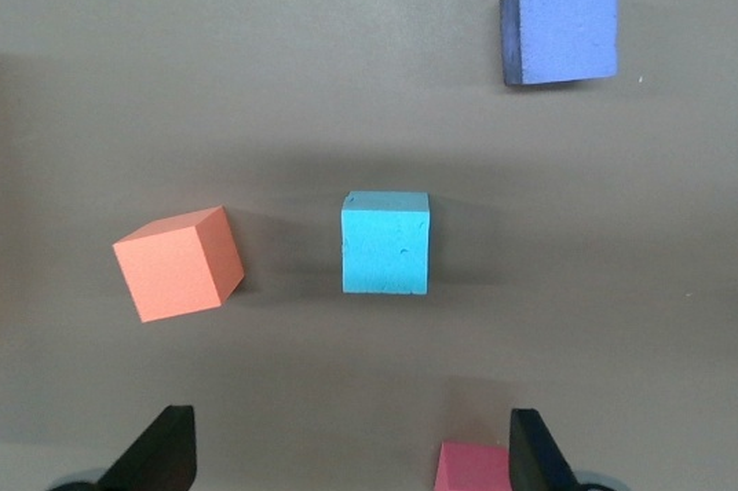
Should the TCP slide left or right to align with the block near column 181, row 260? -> left
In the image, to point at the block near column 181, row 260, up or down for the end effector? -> up
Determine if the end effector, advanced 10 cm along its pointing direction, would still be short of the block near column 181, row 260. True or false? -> true
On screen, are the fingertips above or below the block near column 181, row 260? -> below
